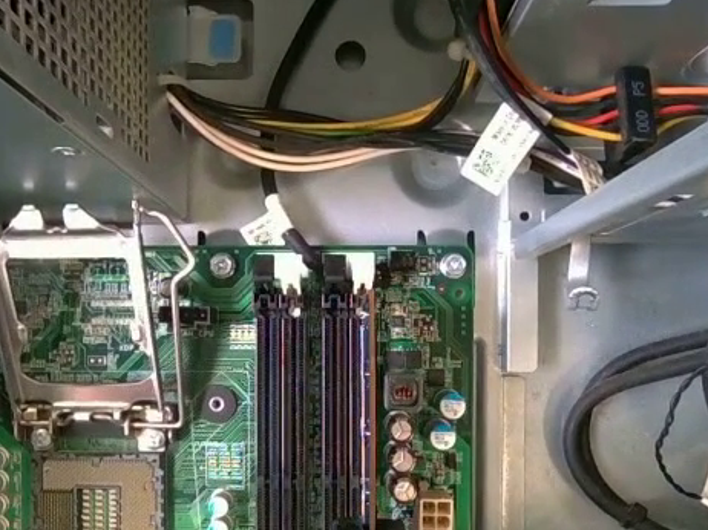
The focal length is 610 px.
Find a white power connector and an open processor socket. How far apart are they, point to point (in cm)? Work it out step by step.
White power connector: pixel (434, 524), depth ≈ 18.0 cm
Open processor socket: pixel (100, 512), depth ≈ 19.2 cm
Offset across the image ≈ 10.4 cm
Depth offset = 19.2 - 18.0 = 1.2 cm
Straight-line distance = √(offset across the image² + depth offset²) = √(10.4² + 1.2²) = 10.5 cm
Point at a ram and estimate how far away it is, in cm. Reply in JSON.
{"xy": [370, 420], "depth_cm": 18.2}
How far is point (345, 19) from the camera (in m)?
0.200
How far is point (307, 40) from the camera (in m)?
0.199
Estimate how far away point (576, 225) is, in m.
0.141
